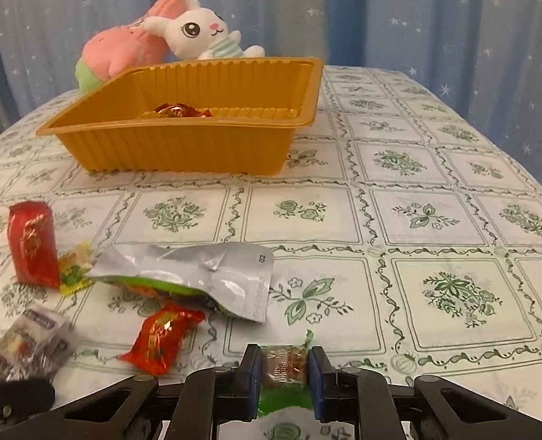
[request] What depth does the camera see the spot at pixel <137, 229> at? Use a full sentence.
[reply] The z-distance from the camera to the spot at pixel <137, 229> is 259 mm.
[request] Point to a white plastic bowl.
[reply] This image doesn't seem to have a white plastic bowl in it.
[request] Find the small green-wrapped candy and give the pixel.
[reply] <285, 367>
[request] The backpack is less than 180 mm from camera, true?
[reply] I can't answer that: there isn't a backpack in the photo.
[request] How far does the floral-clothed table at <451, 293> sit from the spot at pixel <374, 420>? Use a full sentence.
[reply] The floral-clothed table at <451, 293> lies at a distance from the spot at pixel <374, 420> of about 160 mm.
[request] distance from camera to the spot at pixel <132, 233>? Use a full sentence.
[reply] From the lens, the spot at pixel <132, 233> is about 255 mm away.
